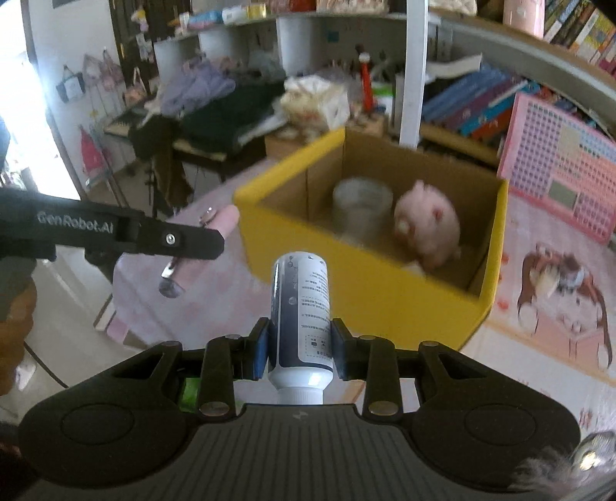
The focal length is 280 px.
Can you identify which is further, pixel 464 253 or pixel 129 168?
pixel 129 168

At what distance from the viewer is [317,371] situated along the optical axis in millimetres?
112

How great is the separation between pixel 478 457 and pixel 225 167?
23.63 inches

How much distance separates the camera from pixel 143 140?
632 mm

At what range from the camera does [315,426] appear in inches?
2.04

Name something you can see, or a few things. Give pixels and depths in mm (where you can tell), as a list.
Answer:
- pale round tub (362, 206)
- box (366, 285): 222 mm
- cartoon desk mat (558, 308)
- pink case (225, 221): 182 mm
- pink pig plush (427, 226): 281 mm

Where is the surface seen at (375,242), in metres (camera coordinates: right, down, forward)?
(0.101, -0.018, 0.364)

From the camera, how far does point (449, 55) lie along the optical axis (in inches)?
22.41

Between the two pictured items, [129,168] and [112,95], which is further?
[129,168]

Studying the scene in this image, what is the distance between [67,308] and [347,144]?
1.645 m

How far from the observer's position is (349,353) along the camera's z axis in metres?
0.096

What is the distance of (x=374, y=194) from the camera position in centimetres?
40.5

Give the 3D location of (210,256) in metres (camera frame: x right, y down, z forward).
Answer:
(-0.052, 0.000, 0.166)

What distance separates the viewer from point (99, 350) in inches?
41.25

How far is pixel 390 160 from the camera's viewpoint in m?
0.357

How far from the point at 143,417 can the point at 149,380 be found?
15mm

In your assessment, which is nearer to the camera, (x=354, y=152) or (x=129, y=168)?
(x=354, y=152)

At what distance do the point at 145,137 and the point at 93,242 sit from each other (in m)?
0.683
